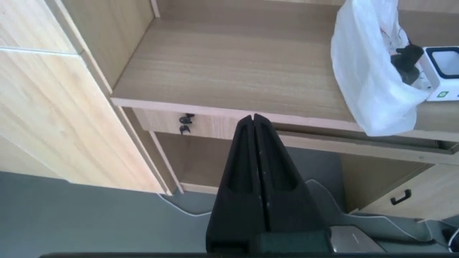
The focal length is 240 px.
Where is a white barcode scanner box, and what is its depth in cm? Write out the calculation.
Location: (439, 61)
Endpoints: (439, 46), (439, 100)
Size in pixels = 100 - 46 = 54 px
Real size ~ 11.5 cm
Distance from the camera = focal length * real size / size in pixels = 240 * 11.5 / 54 = 51.1 cm
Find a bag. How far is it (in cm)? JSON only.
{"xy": [383, 99], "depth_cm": 36.7}
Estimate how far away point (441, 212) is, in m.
0.818
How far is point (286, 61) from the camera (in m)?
0.547
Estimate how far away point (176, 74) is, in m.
0.520
